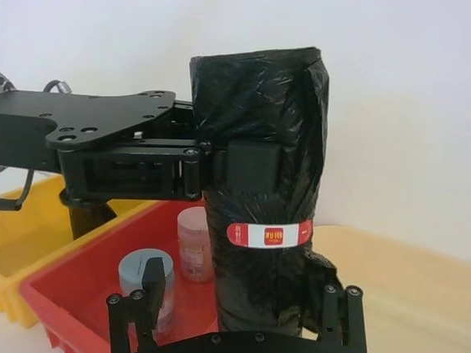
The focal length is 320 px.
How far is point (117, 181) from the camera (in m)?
0.111
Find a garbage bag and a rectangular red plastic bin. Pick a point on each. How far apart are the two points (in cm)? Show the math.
Garbage bag: at (267, 95), depth: about 10.2 cm
Rectangular red plastic bin: at (67, 293), depth: about 32.6 cm
Difference across the image: about 21.5 cm
Depth difference = 32.6 - 10.2 = 22.4 cm
Distance = sqrt(difference across the image^2 + depth difference^2) = sqrt(21.5^2 + 22.4^2) = 31.0 cm
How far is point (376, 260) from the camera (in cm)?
36.0
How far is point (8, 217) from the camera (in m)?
0.435
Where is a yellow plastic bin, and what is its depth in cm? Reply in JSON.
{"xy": [2, 246], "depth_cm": 43.6}
